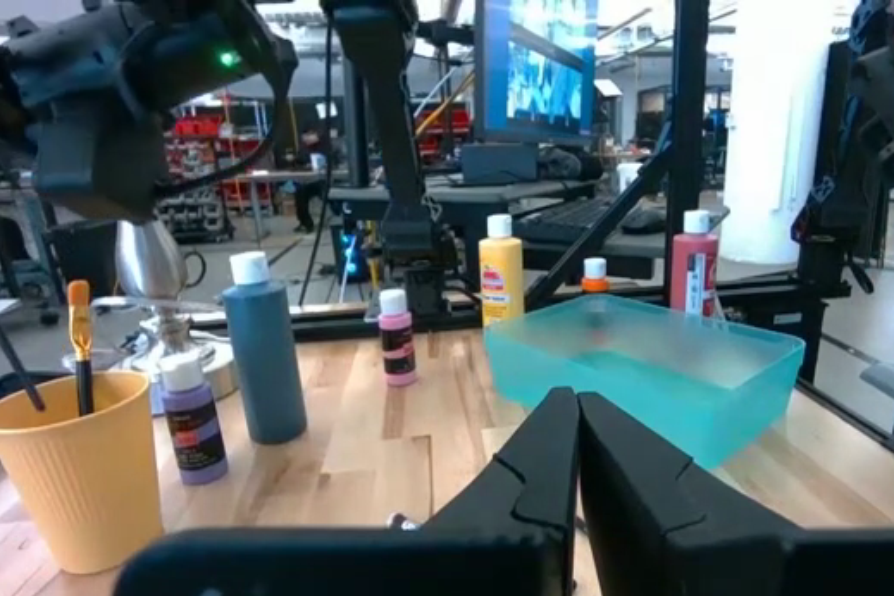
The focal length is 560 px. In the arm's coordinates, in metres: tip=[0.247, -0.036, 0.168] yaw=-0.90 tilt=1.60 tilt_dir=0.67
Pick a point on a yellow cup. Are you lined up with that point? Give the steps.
Yellow cup: at (69, 465)
Where the gripper would land if lowered straight down: below the image
Gap right in the image ≈ -0.277 m
Gap up in the image ≈ 0.177 m
Image right, in the arm's axes = (cos(yaw), sin(yaw)) = (cos(-0.90), sin(-0.90)) = (0.622, -0.783)
Image up, in the arm's axes = (-sin(yaw), cos(yaw)) = (0.783, 0.622)
Move = gap right × image right + gap up × image up = -0.277 × (0.622, -0.783) + 0.177 × (0.783, 0.622) = (-0.034, 0.327) m
Goal = tip + move = (0.247, -0.036) + (-0.034, 0.327) = (0.213, 0.291) m
Length of the move = √((-0.034)² + 0.327²) = 0.329 m
Lined up (within 0.02 m)? 0.329 ≥ 0.02, so no
